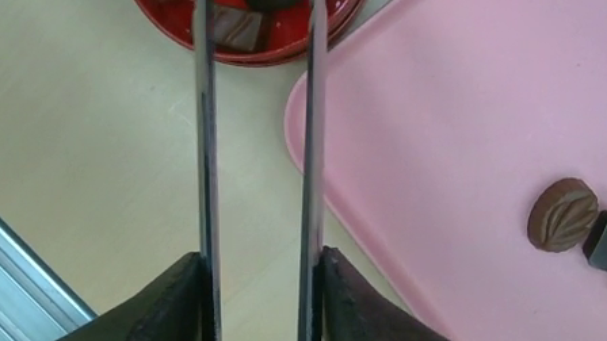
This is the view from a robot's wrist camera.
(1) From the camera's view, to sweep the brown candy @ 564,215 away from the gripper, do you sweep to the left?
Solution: No.
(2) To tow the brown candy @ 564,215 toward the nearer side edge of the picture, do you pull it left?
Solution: No.
